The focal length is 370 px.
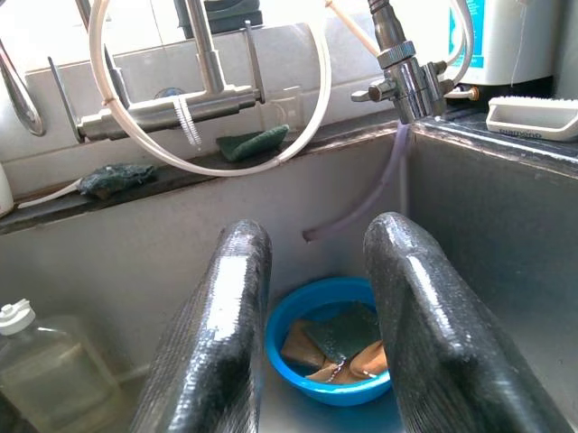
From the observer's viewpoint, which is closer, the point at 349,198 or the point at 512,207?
the point at 512,207

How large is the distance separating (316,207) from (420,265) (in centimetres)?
35.9

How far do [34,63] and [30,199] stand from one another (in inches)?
5.47

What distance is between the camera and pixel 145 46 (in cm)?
37.7

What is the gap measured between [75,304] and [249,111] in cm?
28.5

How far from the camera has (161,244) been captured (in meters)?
0.392

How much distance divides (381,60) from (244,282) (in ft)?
0.733

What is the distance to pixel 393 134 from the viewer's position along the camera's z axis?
1.357 feet

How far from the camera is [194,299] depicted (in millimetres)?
64

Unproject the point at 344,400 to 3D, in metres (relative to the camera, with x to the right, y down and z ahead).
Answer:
(0.051, 0.176, 0.337)

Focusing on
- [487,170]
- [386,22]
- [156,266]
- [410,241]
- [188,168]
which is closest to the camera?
[410,241]

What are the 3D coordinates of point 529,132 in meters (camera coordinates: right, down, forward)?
(0.194, -0.068, 0.287)

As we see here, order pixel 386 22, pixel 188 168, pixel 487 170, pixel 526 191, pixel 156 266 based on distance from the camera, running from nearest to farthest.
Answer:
pixel 386 22, pixel 526 191, pixel 487 170, pixel 188 168, pixel 156 266

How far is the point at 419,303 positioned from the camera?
63 mm

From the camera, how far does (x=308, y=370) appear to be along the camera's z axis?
379 millimetres

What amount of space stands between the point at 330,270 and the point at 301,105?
0.677 feet

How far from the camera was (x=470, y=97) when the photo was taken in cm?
38.7

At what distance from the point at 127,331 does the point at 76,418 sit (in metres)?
0.094

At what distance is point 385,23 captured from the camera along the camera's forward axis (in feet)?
0.773

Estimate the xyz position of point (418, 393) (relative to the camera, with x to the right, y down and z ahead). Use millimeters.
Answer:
(23, 32, 64)

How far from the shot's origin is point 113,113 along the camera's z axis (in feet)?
1.086

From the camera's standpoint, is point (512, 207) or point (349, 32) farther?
point (349, 32)

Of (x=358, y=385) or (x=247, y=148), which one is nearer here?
(x=358, y=385)
